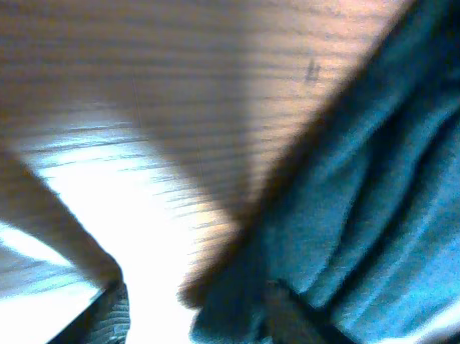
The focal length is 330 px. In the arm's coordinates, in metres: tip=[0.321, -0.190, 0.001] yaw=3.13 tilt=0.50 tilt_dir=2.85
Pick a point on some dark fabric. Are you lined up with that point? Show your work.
Dark fabric: at (380, 234)
Where the gripper would land: (178, 267)
Error right in the image ≈ 0.074 m
Error up in the image ≈ -0.001 m
Image right, in the arm's axes = (cos(yaw), sin(yaw)) = (cos(3.13), sin(3.13)) = (-1.000, 0.012)
Image up, in the arm's axes = (-sin(yaw), cos(yaw)) = (-0.012, -1.000)
Move = error right · image right + error up · image up = 0.074 · (-1.000, 0.012) + (-0.001) · (-0.012, -1.000) = (-0.074, 0.002) m
Goal = tip + move = (0.321, -0.190) + (-0.074, 0.002) = (0.247, -0.188) m
Length of the move = √((-0.074)² + 0.002²) = 0.074 m
Lined up (within 0.02 m)? 0.074 ≥ 0.02, so no
